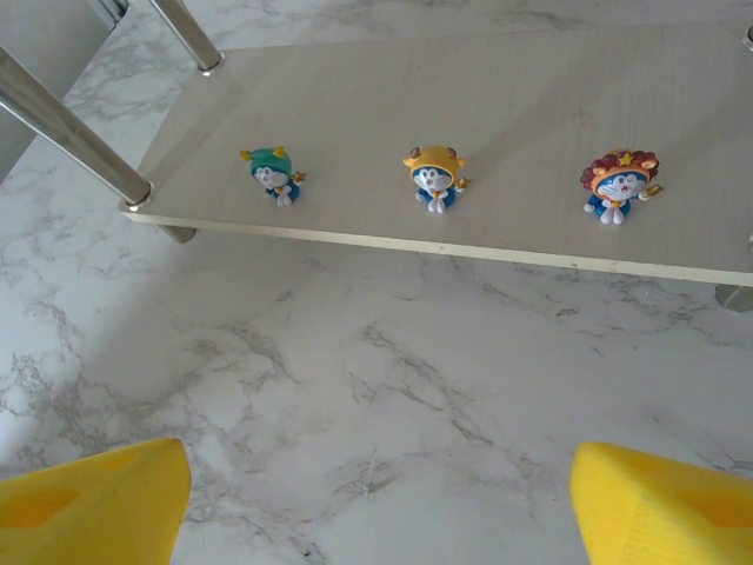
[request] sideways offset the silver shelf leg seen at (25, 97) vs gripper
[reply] 24 cm to the left.
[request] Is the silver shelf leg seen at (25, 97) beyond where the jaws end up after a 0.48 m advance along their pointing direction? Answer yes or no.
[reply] No.
